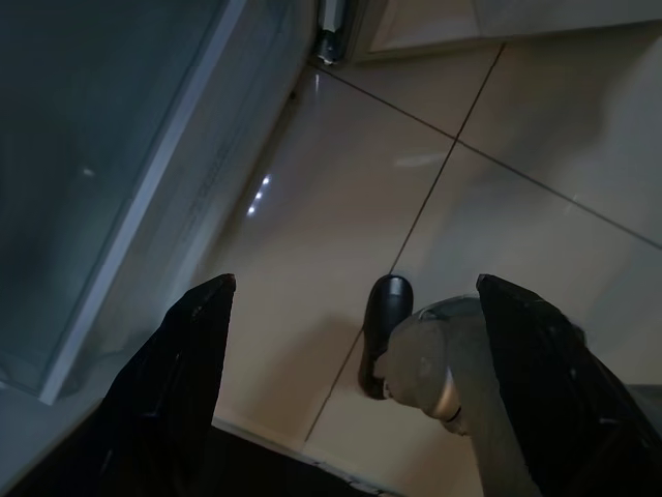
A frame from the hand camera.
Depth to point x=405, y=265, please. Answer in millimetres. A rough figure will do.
658 millimetres
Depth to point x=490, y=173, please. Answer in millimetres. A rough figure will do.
654 millimetres
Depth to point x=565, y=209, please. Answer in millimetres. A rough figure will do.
661 millimetres
